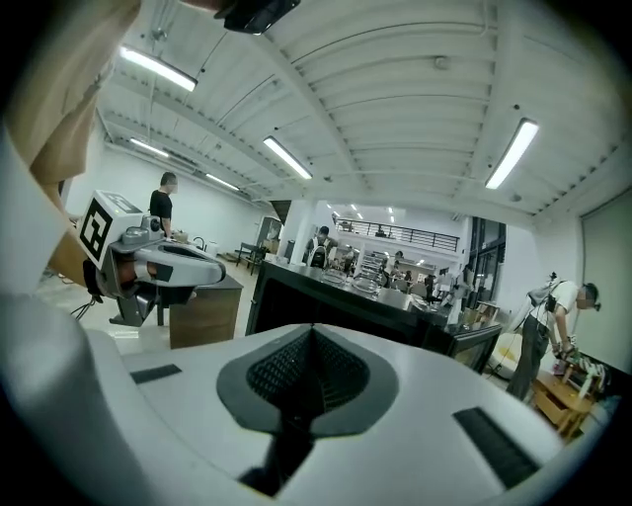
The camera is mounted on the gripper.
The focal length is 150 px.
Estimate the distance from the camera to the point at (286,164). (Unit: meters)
Roughly 3.24 m.
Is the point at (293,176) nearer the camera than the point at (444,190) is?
Nope.
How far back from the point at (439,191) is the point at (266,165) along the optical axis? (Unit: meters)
Roughly 0.76 m.
